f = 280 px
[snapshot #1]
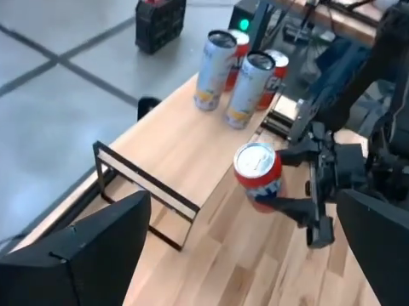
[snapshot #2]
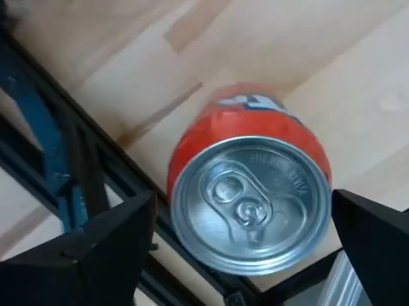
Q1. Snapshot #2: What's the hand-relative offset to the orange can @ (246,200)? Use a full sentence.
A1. Expressed in the hand's own frame, the displacement to the orange can @ (246,200) is 0.2 centimetres to the left, 1.1 centimetres up and 1.7 centimetres back.

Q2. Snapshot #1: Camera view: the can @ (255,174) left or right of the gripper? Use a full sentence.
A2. To line up with the can @ (255,174), the gripper must shift right.

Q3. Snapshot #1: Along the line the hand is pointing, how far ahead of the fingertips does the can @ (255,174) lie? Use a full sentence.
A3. Ignoring sideways offset, the can @ (255,174) is ahead of the fingertips along the gripper's pointing direction by 22.2 centimetres.

